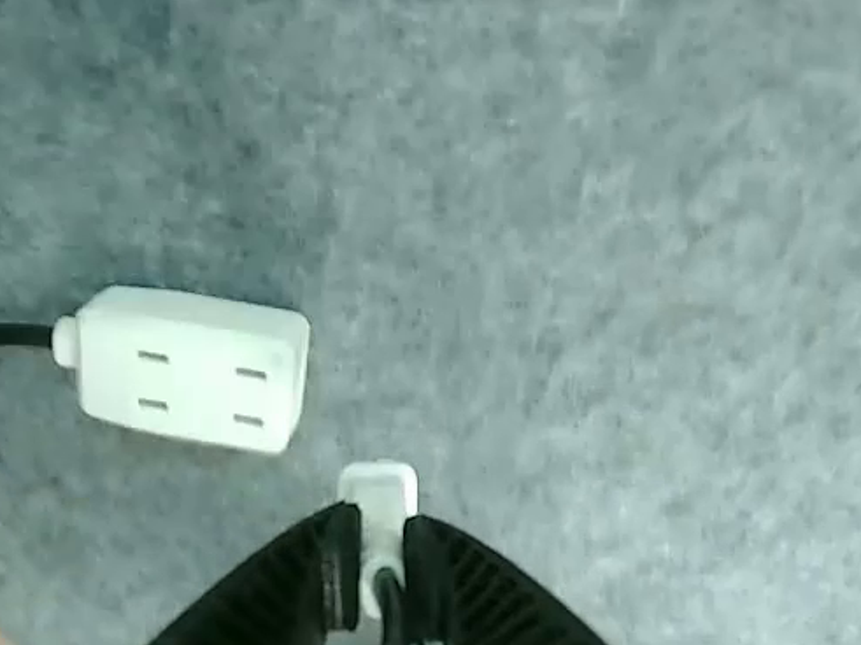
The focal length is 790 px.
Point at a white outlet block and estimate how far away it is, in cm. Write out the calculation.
Position in the image: (190, 372)
Edge pixels: (53, 343), (304, 386)
Apparent span = √((304 - 53)² + (386 - 343)²) = 255 px
Physical span ≈ 5.8 cm
Depth = focal length × physical span / apparent span = 790 × 5.8 / 255 = 18.0 cm
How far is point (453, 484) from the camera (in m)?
0.22
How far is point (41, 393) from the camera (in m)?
0.20
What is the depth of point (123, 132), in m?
0.17
